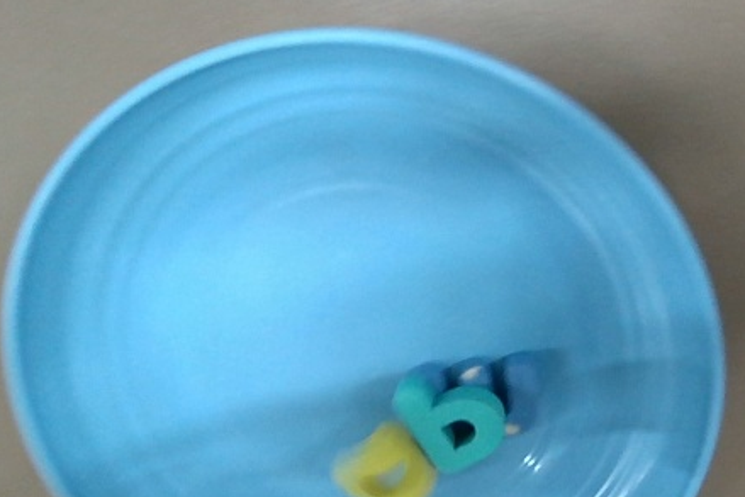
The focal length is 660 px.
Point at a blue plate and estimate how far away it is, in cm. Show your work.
Pixel: (308, 216)
Opposite edges: (26, 219), (707, 466)
Apparent size = sqrt((707 - 26)**2 + (466 - 219)**2) = 724 px
Real size ~ 19.2 cm
Depth = focal length * real size / apparent size = 660 * 19.2 / 724 = 17.5 cm
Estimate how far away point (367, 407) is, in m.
0.199
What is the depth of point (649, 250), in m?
0.170
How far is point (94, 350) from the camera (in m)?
0.189
